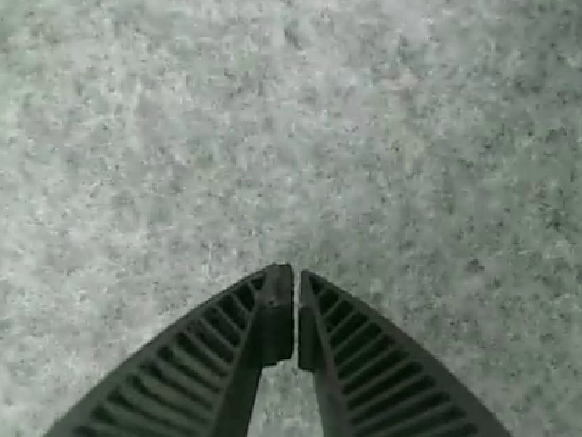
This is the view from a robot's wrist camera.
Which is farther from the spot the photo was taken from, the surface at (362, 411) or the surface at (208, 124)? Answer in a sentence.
Between the surface at (362, 411) and the surface at (208, 124), the one lying at greater depth is the surface at (208, 124).
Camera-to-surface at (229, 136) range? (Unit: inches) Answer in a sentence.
Relative to the camera, the surface at (229, 136) sits at a depth of 5.7 inches.
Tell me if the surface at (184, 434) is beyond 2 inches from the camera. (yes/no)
Yes
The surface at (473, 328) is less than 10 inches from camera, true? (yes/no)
Yes
